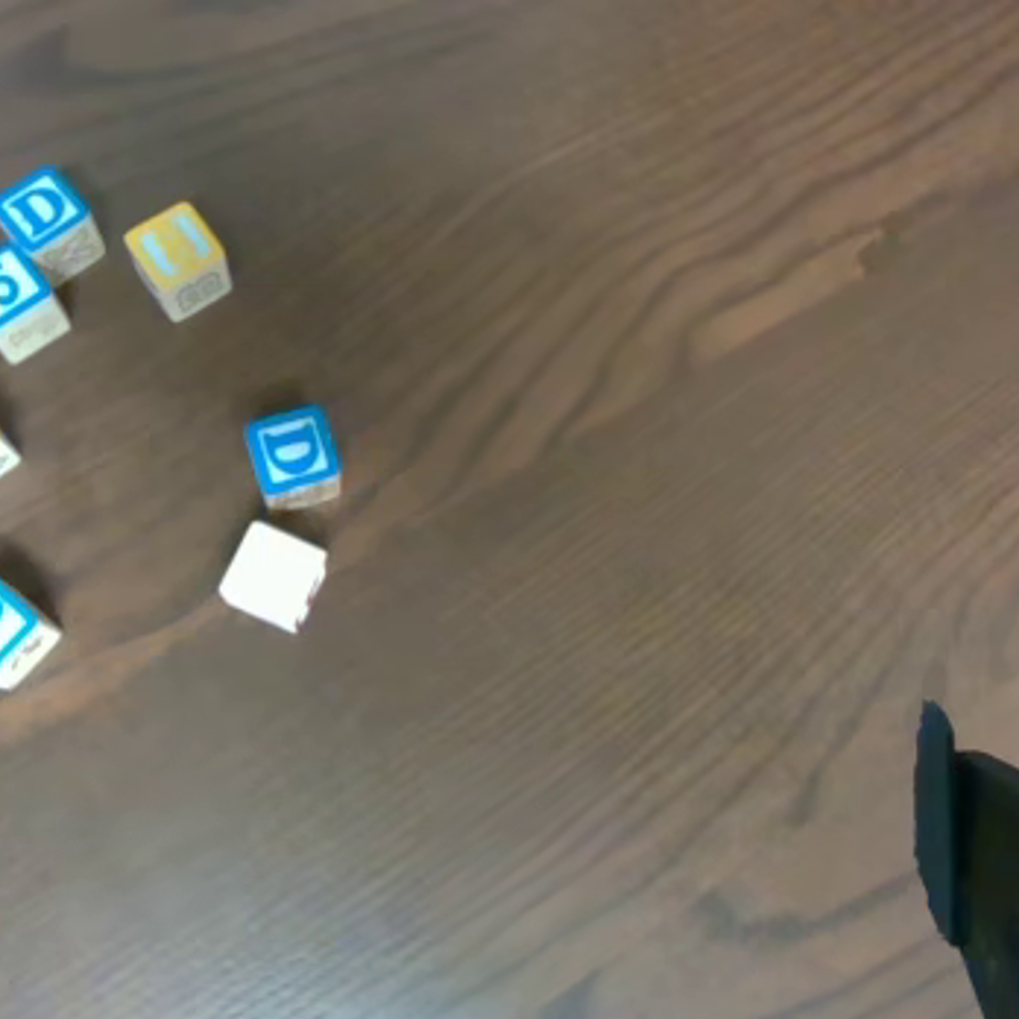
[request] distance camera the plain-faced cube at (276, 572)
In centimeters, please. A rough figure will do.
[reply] 36
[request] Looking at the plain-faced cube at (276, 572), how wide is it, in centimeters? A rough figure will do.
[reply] 3
